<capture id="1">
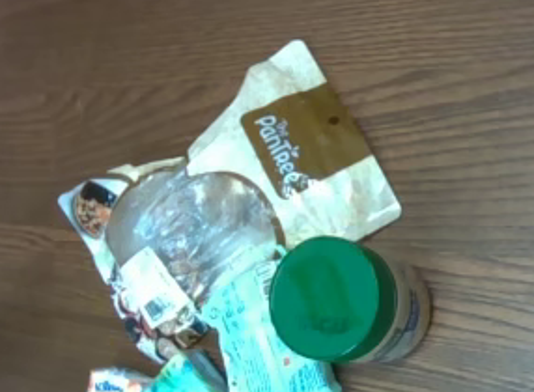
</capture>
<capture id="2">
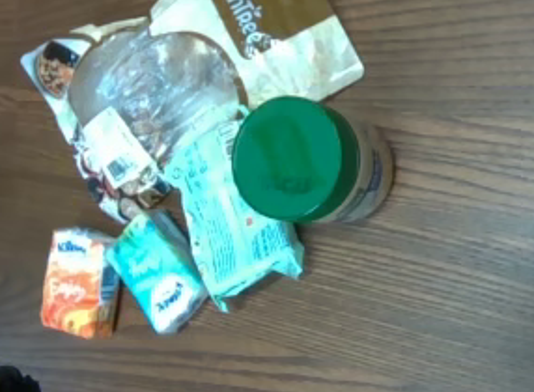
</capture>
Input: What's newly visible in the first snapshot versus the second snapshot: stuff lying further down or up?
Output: up
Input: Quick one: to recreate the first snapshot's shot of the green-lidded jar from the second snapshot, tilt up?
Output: yes
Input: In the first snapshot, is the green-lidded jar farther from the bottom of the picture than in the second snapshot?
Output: no
